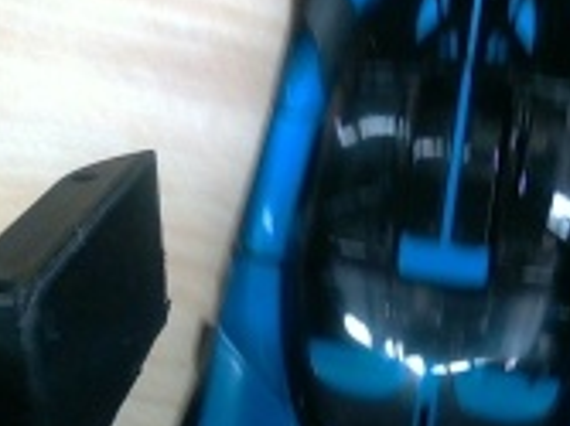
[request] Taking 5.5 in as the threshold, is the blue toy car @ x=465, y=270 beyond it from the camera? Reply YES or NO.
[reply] NO
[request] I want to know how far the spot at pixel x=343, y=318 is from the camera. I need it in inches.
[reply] around 3.4 in
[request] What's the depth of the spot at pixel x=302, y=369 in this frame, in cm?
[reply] around 8.6 cm
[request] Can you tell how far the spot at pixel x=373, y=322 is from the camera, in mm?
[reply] around 84 mm
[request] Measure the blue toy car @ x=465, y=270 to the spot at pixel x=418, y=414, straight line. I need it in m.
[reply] around 0.016 m
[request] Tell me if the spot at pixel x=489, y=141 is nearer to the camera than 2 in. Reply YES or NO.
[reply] NO
